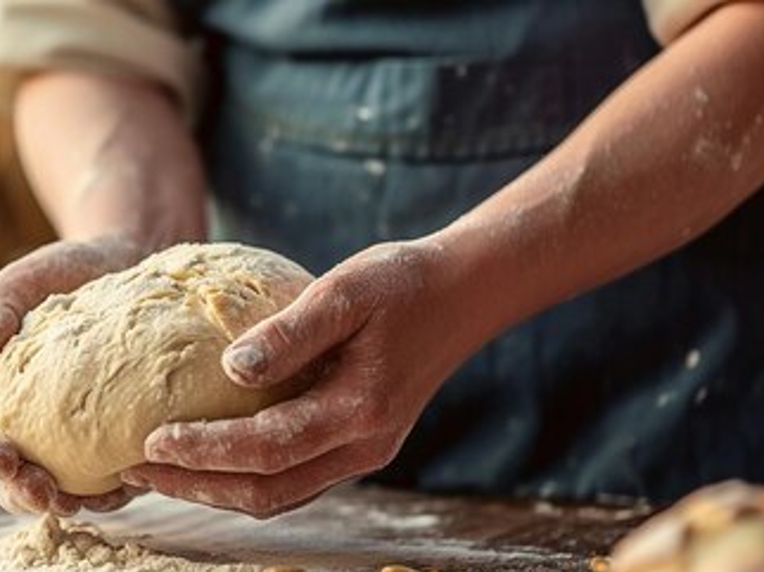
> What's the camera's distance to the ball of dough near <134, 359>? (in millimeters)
Depth: 1323 mm.
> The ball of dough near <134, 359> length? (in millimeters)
Best guess, 160 mm.
